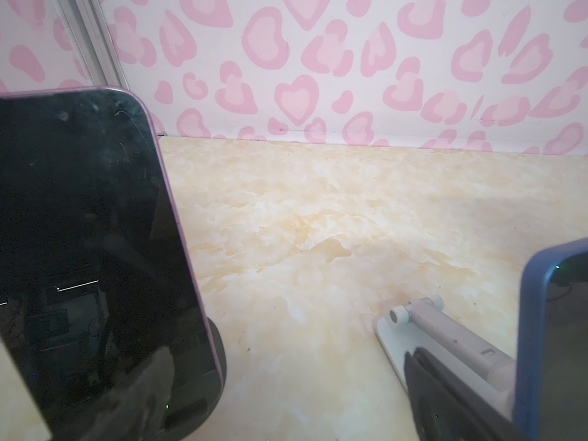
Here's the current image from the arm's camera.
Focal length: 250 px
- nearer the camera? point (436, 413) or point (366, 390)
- point (436, 413)
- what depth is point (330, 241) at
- 27.1 cm
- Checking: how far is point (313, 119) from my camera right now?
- 43.6 cm
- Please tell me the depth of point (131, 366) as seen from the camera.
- 10.9 cm
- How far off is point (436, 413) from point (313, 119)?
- 42.1 cm
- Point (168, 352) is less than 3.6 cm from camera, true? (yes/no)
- no
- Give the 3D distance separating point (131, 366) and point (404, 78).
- 46.7 cm
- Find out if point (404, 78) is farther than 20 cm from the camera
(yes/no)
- yes
